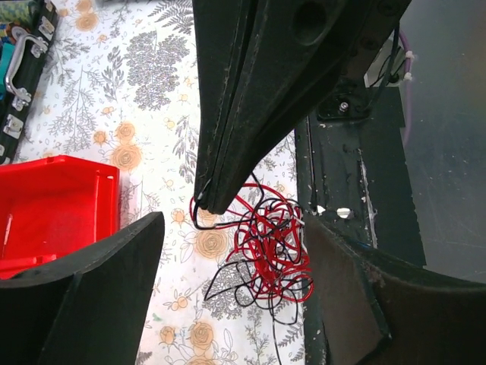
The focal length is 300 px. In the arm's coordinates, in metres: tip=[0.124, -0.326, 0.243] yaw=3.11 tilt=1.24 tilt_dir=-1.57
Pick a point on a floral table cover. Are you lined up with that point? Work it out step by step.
Floral table cover: pixel (117, 100)
Where the gripper would land if lowered straight down: (234, 221)
Error right in the image ≈ -0.203 m
Error up in the image ≈ 0.243 m
Image right, in the arm's axes = (cos(yaw), sin(yaw)) = (cos(3.11), sin(3.11)) = (-1.000, 0.032)
Image up, in the arm's axes = (-sin(yaw), cos(yaw)) = (-0.032, -1.000)
Move = error right · image right + error up · image up = -0.203 · (-1.000, 0.032) + 0.243 · (-0.032, -1.000) = (0.195, -0.249) m
Target = tip + move = (0.124, -0.326) + (0.195, -0.249) = (0.319, -0.575) m
Distance to move = √(0.195² + (-0.249)²) = 0.316 m
Lined up (within 0.02 m)? 0.316 ≥ 0.02, so no
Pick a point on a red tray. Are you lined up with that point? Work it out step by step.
Red tray: pixel (59, 208)
Where the gripper would land if lowered straight down: (234, 221)
Error right in the image ≈ -0.261 m
Error up in the image ≈ 0.075 m
Image right, in the arm's axes = (cos(yaw), sin(yaw)) = (cos(3.11), sin(3.11)) = (-1.000, 0.032)
Image up, in the arm's axes = (-sin(yaw), cos(yaw)) = (-0.032, -1.000)
Move = error right · image right + error up · image up = -0.261 · (-1.000, 0.032) + 0.075 · (-0.032, -1.000) = (0.259, -0.083) m
Target = tip + move = (0.124, -0.326) + (0.259, -0.083) = (0.383, -0.409) m
Distance to move = √(0.259² + (-0.083)²) = 0.272 m
Lined up (within 0.02 m)? 0.272 ≥ 0.02, so no
